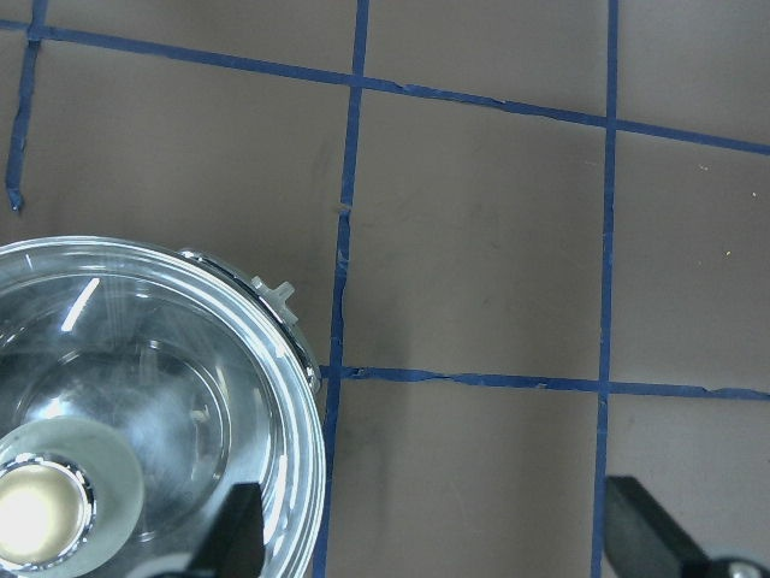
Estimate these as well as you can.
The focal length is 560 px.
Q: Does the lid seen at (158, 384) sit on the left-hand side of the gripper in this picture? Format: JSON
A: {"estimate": true}
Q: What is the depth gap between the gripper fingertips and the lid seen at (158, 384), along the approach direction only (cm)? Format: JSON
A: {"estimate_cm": 21.6}
